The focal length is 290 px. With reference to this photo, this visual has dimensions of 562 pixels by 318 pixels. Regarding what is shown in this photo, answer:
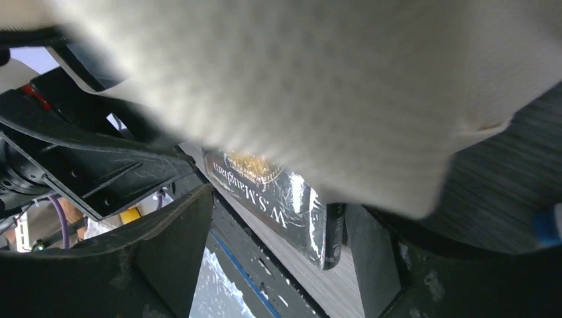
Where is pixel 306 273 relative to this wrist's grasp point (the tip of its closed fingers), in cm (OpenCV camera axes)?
(2.0, 6.5, 5.8)

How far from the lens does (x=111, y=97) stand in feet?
0.772

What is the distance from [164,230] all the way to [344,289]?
0.429 ft

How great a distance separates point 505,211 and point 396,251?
0.046 meters

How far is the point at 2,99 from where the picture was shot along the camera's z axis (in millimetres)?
168

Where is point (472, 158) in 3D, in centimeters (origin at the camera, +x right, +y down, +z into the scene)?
(6.5, -0.1, 9.8)

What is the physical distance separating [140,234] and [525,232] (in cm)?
12.0

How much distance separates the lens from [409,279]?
0.239 feet

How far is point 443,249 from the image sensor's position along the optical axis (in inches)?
2.71

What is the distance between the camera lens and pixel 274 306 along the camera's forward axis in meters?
0.269

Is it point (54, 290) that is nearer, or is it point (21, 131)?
point (54, 290)

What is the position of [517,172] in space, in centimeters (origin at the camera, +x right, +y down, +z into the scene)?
(7.3, 0.4, 8.9)

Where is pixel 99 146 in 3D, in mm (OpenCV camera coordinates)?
(-119, -9, 185)

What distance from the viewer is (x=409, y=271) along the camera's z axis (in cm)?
7.3

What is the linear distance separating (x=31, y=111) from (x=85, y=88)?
0.054m

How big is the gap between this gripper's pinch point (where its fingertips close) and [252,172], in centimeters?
3.9

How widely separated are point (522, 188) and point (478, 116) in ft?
0.096

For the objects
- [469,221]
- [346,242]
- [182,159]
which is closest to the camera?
[469,221]

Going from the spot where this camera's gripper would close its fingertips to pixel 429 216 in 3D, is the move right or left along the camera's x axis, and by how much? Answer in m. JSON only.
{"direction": "right", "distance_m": 0.064}

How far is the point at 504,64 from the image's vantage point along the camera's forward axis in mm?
77

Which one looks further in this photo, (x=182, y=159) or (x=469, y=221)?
(x=182, y=159)

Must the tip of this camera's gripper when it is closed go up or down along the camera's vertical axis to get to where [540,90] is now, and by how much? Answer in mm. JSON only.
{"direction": "up", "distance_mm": 36}

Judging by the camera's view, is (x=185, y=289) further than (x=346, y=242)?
No

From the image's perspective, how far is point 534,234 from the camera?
0.297 feet

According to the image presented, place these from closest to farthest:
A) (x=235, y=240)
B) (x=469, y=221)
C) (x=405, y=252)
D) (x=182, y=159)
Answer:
(x=405, y=252)
(x=469, y=221)
(x=182, y=159)
(x=235, y=240)

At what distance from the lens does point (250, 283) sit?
0.295 metres

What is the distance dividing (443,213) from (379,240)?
3.7 cm
